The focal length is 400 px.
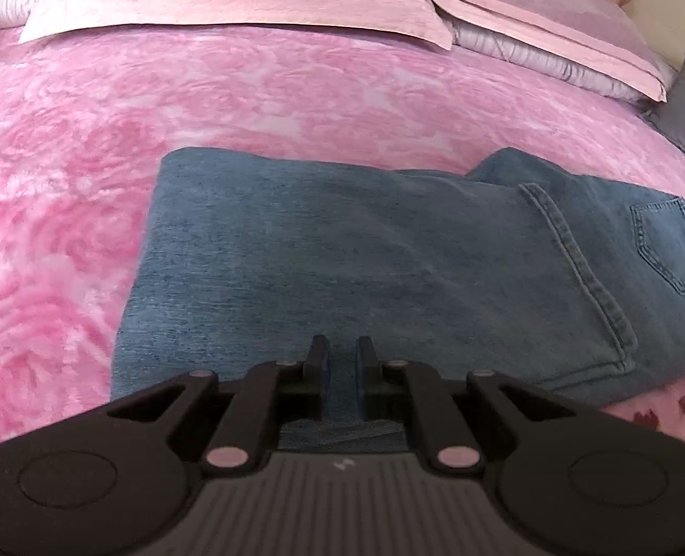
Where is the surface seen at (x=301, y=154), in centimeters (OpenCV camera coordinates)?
(-3.7, -10.9, 33.4)

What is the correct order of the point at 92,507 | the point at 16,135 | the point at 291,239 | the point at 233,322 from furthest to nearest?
the point at 16,135, the point at 291,239, the point at 233,322, the point at 92,507

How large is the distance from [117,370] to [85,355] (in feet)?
0.123

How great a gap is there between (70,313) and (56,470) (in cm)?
16.9

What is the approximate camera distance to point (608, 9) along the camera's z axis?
26.23 inches

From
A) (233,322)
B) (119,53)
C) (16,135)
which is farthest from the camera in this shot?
(119,53)

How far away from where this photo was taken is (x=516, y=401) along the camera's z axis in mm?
83

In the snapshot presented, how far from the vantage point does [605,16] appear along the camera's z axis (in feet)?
2.112

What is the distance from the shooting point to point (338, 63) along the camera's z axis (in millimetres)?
512

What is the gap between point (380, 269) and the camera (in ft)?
0.682

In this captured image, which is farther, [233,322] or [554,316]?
[554,316]

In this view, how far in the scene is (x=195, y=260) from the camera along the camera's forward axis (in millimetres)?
196

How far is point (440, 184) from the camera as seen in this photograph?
11.17 inches

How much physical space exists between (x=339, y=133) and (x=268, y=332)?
265mm

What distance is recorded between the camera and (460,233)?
0.831 ft

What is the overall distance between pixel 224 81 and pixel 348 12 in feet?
0.965

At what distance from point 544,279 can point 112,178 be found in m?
0.329

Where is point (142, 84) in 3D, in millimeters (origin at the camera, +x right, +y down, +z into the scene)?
(-243, -228, 387)

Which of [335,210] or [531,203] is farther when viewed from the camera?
[531,203]

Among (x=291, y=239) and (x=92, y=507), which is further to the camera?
(x=291, y=239)

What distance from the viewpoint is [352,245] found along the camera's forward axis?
21.5cm

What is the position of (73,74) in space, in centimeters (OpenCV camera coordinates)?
(-37.3, -27.2, 39.2)

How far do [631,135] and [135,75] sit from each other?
916mm
